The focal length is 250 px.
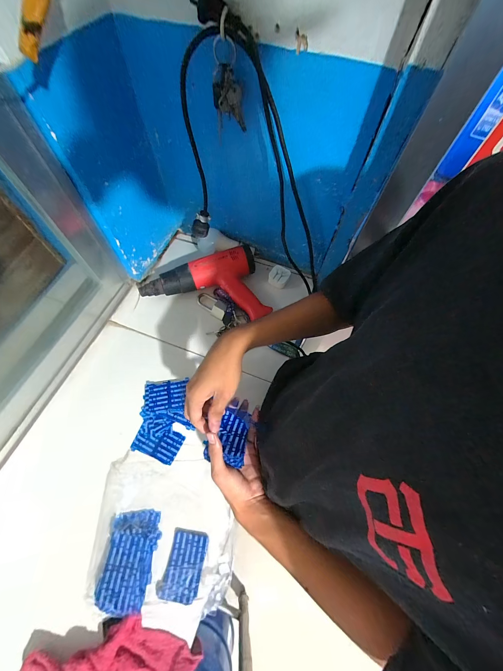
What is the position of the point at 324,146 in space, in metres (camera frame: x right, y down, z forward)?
(0.113, -0.290, 0.389)

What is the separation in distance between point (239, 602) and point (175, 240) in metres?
1.266

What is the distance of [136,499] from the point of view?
43.8 centimetres

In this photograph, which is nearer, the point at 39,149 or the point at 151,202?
the point at 39,149

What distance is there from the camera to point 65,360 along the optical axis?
51.6 cm

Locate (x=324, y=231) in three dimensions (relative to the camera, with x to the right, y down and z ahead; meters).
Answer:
(0.152, -0.218, 0.530)

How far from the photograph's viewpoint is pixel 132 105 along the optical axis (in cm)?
42.4

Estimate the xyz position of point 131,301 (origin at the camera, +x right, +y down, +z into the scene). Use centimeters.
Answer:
(-28.1, -8.0, 59.2)

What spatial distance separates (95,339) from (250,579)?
46.01 inches

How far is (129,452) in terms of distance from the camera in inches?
18.61

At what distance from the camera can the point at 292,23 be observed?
0.274 m

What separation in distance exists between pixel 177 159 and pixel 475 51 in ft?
1.569

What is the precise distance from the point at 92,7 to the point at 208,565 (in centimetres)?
93.5

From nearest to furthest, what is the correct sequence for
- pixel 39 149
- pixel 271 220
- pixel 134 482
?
pixel 39 149, pixel 134 482, pixel 271 220

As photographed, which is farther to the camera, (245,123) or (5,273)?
(5,273)

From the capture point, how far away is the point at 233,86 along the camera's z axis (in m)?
0.334

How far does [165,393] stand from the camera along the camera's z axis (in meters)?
0.511

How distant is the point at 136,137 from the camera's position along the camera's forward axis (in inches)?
18.80

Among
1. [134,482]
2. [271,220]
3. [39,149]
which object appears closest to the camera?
[39,149]

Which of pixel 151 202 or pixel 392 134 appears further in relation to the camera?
pixel 151 202

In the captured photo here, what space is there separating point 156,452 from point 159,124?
1.997 feet

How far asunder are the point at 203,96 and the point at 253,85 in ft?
0.285

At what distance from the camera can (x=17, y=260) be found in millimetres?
615
